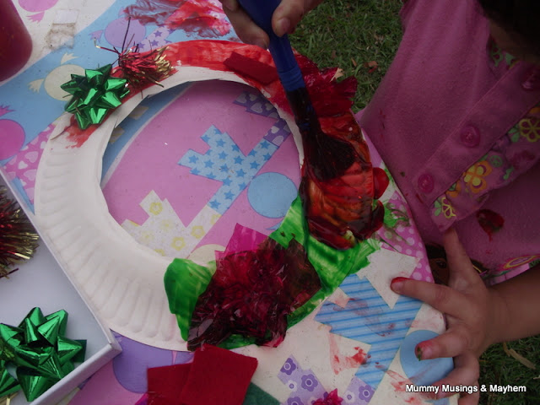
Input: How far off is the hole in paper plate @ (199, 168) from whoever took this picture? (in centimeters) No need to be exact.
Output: That's 38 centimeters.
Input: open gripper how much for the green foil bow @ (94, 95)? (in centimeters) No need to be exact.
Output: roughly 5 centimeters
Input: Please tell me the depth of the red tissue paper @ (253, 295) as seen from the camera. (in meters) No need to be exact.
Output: It's 0.33 meters away.
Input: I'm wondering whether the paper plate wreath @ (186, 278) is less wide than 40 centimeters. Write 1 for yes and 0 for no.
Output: 1
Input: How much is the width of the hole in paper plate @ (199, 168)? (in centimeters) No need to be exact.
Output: 14 centimeters or so.
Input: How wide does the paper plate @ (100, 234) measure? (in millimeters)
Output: That'd be about 191 millimeters.
